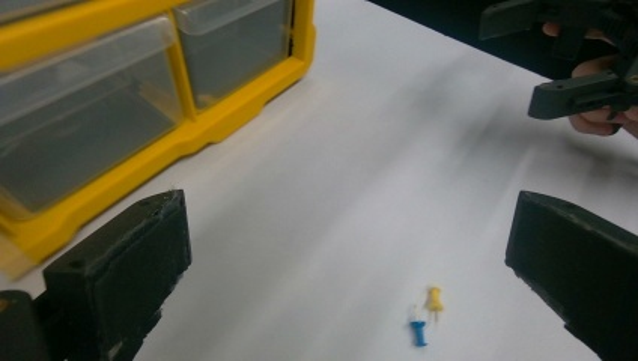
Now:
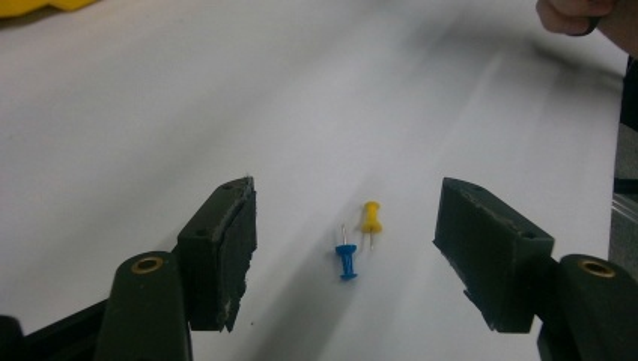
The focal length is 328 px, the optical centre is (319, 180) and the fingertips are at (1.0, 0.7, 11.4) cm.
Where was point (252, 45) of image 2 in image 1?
[338, 158]
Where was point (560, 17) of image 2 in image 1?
[588, 124]
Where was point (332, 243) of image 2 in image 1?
[407, 318]
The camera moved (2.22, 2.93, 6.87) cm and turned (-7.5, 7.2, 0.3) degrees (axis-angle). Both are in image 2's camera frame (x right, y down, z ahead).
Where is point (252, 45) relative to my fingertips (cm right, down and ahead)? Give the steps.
Same point in image 1: (338, 158)
Lens distortion: small
Without the rotation = (338, 158) rotated by (7.5, -7.2, -0.3) degrees = (296, 114)
Shift in y = 114 - 45 = 69 px
Pixels from centre = 114 - 180 = -66 px
Depth = (focal length * move down - pixels from centre * move ahead) / shift = (328 * 2.93 - (-66) * 6.87) / 69 = (961.04 - (-453.42)) / 69 = 1414.46 / 69 = 20.5 cm
Right of the camera = (x - centre x) * depth / focal length = (252 - 319) * 20.5 / 328 = -4.2 cm
Down from the camera = (y - centre y) * depth / focal length = (45 - 180) * 20.5 / 328 = -8.4 cm
Offset = (right, down, depth) - fingertips = (-4.2, -8.4, 20.5) - (1.0, 0.7, 11.4) = (-5.2, -9.1, 9.1) cm
If I closed now, would that point be between the fingertips? no
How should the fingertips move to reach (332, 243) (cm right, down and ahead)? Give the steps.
Same point in image 1: (407, 318)
Lens distortion: small
Without the rotation = (407, 318) rotated by (7.5, -7.2, -0.3) degrees = (362, 267)
Shift in x = 362 - 332 = 30 px
Pixels from centre = 362 - 319 = 43 px
Depth = (focal length * move right - pixels from centre * move ahead) / shift = (328 * 2.22 - 43 * 6.87) / 30 = (728.16 - 295.41) / 30 = 432.75 / 30 = 14.4 cm
Right of the camera = (x - centre x) * depth / focal length = (332 - 319) * 14.4 / 328 = 0.6 cm
Down from the camera = (y - centre y) * depth / focal length = (243 - 180) * 14.4 / 328 = 2.8 cm
Offset = (right, down, depth) - fingertips = (0.6, 2.8, 14.4) - (1.0, 0.7, 11.4) = (-0.4, 2.1, 3.0) cm
If I closed now, would that point be between the fingertips? no
